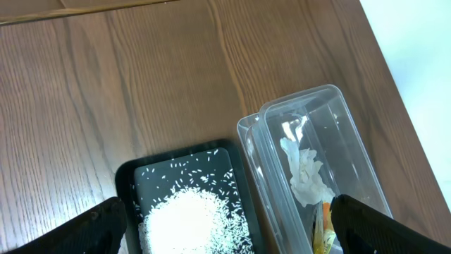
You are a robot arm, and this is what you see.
Measured against the claw, the black tray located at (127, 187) lies left.
Looking down the gripper's axis, the fingertips are behind the black tray by 0.210 m.
